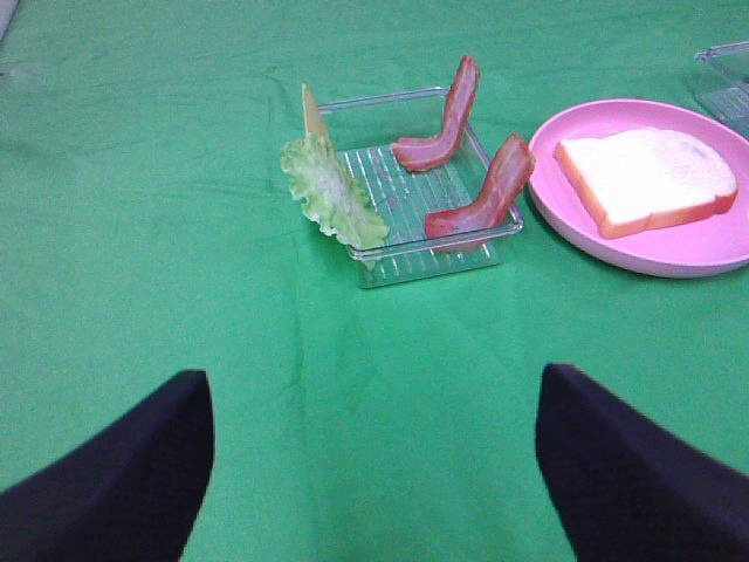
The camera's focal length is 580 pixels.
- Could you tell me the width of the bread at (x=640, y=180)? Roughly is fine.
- 13 cm
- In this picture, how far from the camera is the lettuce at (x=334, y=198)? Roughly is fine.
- 43 cm
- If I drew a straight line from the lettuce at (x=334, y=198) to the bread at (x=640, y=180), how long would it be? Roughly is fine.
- 26 cm
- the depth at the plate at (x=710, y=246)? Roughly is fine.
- 47 cm
